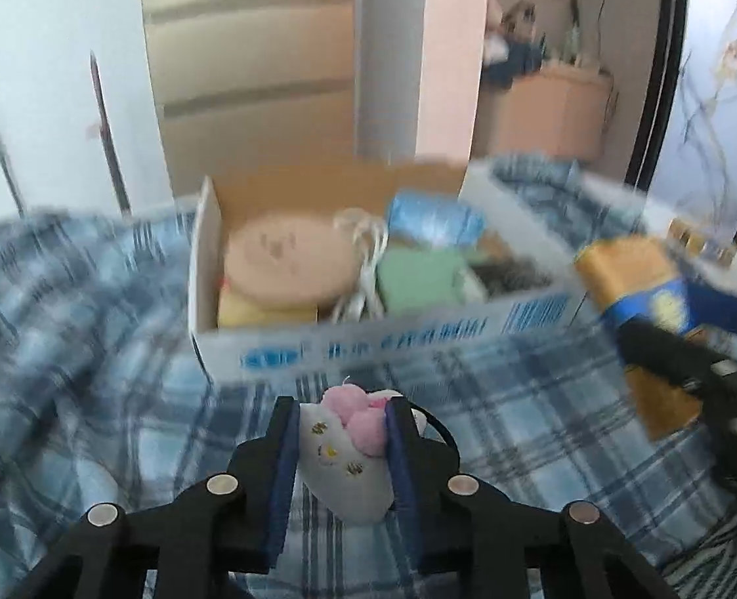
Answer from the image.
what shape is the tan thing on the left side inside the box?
round, like a disc
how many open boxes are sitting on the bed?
just one
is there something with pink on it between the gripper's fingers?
yes, there's a white and pink item between the fingers.
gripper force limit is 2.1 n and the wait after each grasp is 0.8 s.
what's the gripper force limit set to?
the gripper force limit is 2.1 n.
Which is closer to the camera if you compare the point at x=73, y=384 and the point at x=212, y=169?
The point at x=73, y=384
